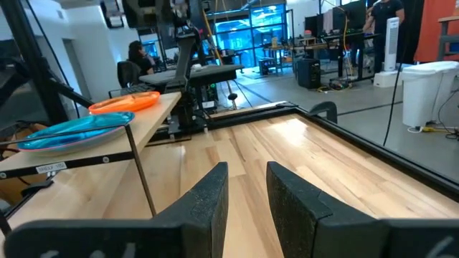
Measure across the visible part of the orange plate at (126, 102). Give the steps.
Actual span ≈ 15.0 cm
Opposite edges: (89, 111), (159, 97)
Apparent span = sqrt((159 - 89)^2 + (111 - 97)^2) = 71 px
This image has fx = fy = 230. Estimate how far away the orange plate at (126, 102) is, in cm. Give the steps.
Depth = focal length * actual span / apparent span = 230 * 15.0 / 71 = 48.6 cm
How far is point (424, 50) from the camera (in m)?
3.82
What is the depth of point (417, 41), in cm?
378.4
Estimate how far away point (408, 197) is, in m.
0.34
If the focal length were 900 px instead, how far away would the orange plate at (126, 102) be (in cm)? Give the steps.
Depth = focal length * actual span / apparent span = 900 * 15.0 / 71 = 190.1 cm
